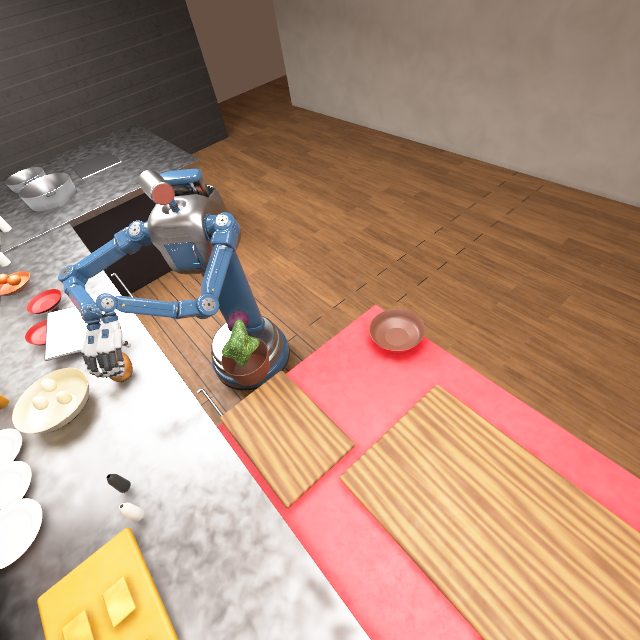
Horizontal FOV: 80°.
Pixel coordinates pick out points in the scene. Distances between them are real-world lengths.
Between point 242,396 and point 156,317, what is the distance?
1379 mm

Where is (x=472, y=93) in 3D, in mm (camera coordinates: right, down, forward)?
(1735, -2577, 4302)

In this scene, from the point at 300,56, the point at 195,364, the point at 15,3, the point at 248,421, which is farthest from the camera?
the point at 300,56

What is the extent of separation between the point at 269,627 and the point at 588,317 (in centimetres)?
300.2

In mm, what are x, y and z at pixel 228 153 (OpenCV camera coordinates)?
(-1440, -2620, 5949)

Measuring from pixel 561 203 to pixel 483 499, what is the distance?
11.988ft

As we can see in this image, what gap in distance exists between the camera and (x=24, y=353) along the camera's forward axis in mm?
2220

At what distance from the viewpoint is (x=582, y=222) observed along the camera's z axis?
366.7 cm

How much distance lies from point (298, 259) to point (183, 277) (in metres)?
1.242

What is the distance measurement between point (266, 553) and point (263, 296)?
2545 millimetres

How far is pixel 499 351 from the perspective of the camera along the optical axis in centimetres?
284.7

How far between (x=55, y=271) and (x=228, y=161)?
3684mm

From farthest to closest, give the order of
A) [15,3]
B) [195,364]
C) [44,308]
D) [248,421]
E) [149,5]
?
[149,5]
[15,3]
[195,364]
[44,308]
[248,421]

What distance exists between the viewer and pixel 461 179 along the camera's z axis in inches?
176.41

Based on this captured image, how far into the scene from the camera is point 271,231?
434.4cm

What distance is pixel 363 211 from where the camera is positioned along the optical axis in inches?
170.82

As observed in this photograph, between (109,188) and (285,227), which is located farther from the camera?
(285,227)

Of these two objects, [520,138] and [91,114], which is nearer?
[520,138]

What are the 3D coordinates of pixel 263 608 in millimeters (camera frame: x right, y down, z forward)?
(-186, 948, 1243)

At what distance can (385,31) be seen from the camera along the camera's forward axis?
184.67 inches

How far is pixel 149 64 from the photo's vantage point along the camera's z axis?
203.40 inches

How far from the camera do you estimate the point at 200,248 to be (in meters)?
2.051

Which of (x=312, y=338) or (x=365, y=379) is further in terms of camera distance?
(x=312, y=338)
